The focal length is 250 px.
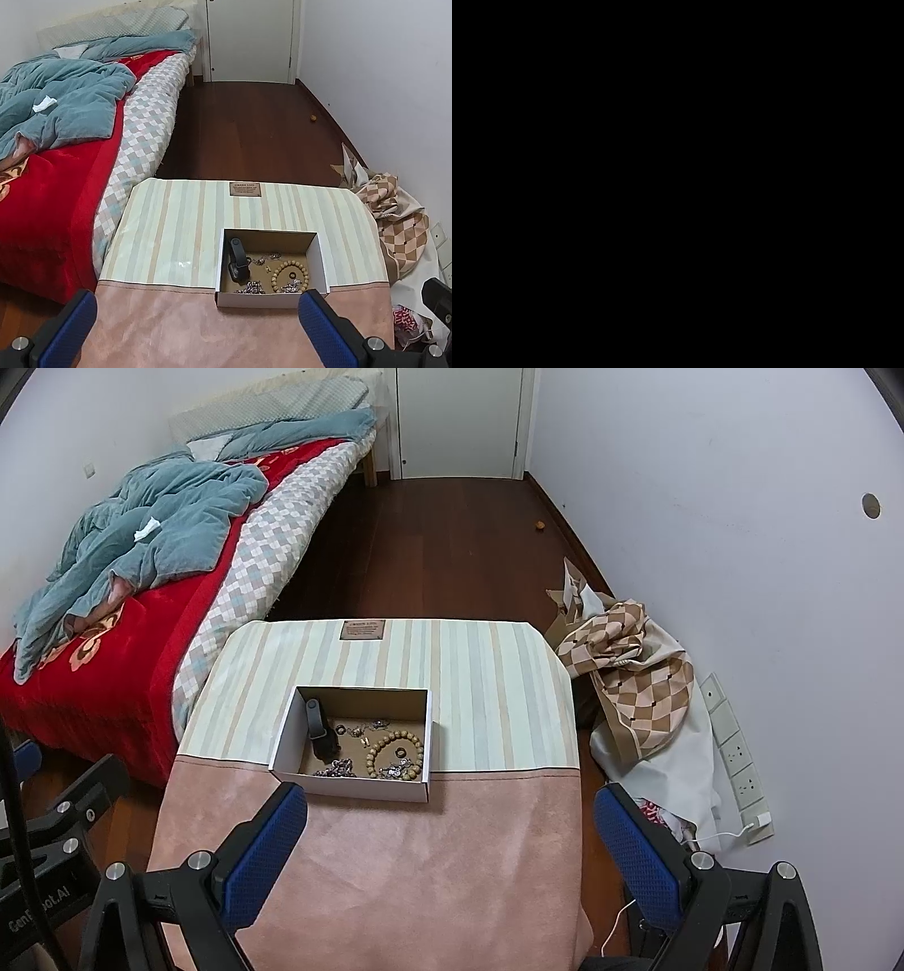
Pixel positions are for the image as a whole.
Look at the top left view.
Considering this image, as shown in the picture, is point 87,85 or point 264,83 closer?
point 87,85

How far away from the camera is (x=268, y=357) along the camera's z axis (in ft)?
1.069

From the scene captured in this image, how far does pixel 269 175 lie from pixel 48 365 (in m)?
1.342

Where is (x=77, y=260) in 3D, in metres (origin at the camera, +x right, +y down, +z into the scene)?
(-0.325, 0.161, 0.452)

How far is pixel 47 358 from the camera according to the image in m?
0.050

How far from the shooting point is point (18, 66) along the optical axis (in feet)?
3.223

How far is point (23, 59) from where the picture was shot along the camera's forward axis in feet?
5.531

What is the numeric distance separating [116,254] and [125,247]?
24mm

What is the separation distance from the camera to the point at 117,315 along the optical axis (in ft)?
1.192

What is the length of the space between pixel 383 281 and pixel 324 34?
1900 millimetres

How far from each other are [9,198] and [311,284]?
77.9 cm

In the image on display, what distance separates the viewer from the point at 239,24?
1.992 m

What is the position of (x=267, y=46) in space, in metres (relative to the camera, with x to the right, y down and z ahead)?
(0.441, -1.364, 2.165)

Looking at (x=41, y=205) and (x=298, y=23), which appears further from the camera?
(x=298, y=23)

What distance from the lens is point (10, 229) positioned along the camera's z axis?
0.435 metres

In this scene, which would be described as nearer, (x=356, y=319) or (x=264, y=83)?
(x=356, y=319)

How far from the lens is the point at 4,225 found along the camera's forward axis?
17.17 inches

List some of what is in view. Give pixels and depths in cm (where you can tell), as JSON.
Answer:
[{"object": "shut white door", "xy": [251, 13], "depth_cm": 191.6}, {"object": "bed", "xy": [33, 187], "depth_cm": 51.2}, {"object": "black wristband", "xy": [236, 261], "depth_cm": 40.8}, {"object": "wooden bead bracelet", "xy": [289, 274]}, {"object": "white cardboard box", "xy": [257, 301], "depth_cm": 36.4}]
